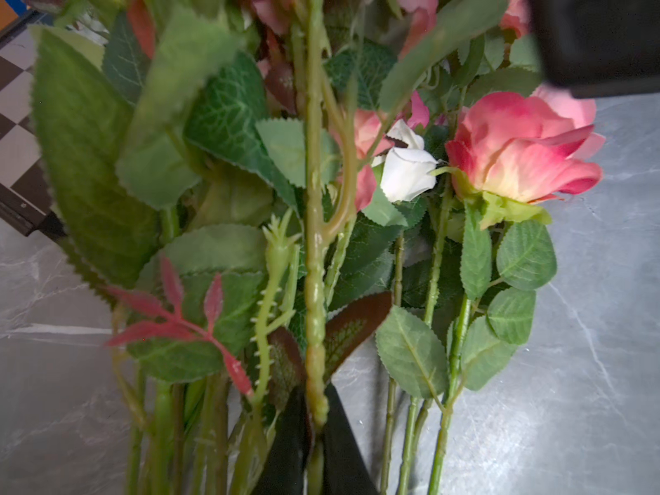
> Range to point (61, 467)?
0.157 meters
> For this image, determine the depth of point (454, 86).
0.204 meters
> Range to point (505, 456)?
0.171 meters
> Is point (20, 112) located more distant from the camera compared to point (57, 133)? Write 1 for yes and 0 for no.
1
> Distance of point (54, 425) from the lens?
0.163 meters
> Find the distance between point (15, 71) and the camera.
0.200 meters
